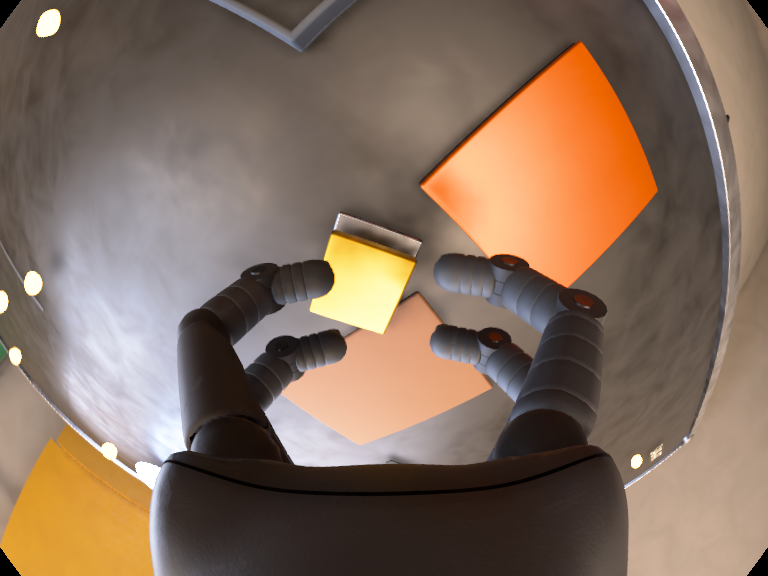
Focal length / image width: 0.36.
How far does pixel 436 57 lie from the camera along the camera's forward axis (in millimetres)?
107

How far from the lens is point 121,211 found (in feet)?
0.456

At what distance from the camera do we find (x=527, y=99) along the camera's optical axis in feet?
0.353

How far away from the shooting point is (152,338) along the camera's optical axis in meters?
0.198

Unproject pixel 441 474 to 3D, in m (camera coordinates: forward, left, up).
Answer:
(0.033, -0.008, -0.026)

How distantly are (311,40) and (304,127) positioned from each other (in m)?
0.050

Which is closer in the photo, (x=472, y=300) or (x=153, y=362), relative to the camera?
(x=472, y=300)

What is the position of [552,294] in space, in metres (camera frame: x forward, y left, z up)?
(0.077, -0.053, -0.002)

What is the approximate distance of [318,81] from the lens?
0.113 m

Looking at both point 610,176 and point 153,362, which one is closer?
point 610,176

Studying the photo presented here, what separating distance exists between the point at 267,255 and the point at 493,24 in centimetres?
19.1

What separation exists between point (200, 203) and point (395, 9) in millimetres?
159

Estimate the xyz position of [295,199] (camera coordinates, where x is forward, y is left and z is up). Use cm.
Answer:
(14.5, 4.9, 4.9)

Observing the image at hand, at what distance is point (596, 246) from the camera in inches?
5.77

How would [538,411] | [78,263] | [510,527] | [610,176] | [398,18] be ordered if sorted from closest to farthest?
[510,527] → [538,411] → [398,18] → [610,176] → [78,263]

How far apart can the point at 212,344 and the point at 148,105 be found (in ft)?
0.578

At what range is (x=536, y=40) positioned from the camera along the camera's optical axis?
0.096 metres

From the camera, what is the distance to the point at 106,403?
11.03 inches

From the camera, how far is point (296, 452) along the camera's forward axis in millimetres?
279

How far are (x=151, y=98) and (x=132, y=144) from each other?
0.035 m

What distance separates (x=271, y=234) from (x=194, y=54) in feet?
0.424

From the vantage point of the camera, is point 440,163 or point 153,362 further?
point 153,362

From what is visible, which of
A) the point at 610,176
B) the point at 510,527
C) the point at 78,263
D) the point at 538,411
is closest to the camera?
the point at 510,527
